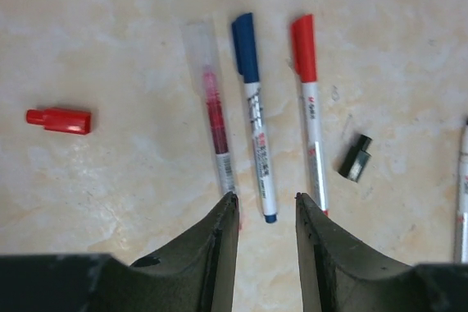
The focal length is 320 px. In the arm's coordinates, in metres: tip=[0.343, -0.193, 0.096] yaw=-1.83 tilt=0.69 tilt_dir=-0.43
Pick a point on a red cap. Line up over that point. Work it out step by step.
Red cap: pixel (303, 43)
Going straight down, the gripper lands at: (255, 168)
Gap right in the image ≈ 0.032 m
Gap up in the image ≈ 0.082 m
Image right, in the arm's axes = (cos(yaw), sin(yaw)) = (cos(-1.83), sin(-1.83)) = (-0.256, -0.967)
Image up, in the arm's axes = (-sin(yaw), cos(yaw)) = (0.967, -0.256)
Move = gap right · image right + gap up · image up = 0.032 · (-0.256, -0.967) + 0.082 · (0.967, -0.256) = (0.071, -0.052) m
Target = tip + move = (0.343, -0.193) + (0.071, -0.052) = (0.414, -0.245) m
Length of the move = √(0.071² + (-0.052)²) = 0.088 m
Lined up to begin with (within 0.02 m)? 0.088 ≥ 0.02, so no
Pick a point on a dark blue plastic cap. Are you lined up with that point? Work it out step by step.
Dark blue plastic cap: pixel (243, 29)
Going straight down, the gripper lands at: (255, 168)
Gap right in the image ≈ -0.006 m
Gap up in the image ≈ 0.089 m
Image right, in the arm's axes = (cos(yaw), sin(yaw)) = (cos(-1.83), sin(-1.83)) = (-0.256, -0.967)
Image up, in the arm's axes = (-sin(yaw), cos(yaw)) = (0.967, -0.256)
Move = gap right · image right + gap up · image up = -0.006 · (-0.256, -0.967) + 0.089 · (0.967, -0.256) = (0.088, -0.017) m
Target = tip + move = (0.343, -0.193) + (0.088, -0.017) = (0.431, -0.210) m
Length of the move = √(0.088² + (-0.017)²) = 0.090 m
Lined up (within 0.02 m)? 0.090 ≥ 0.02, so no
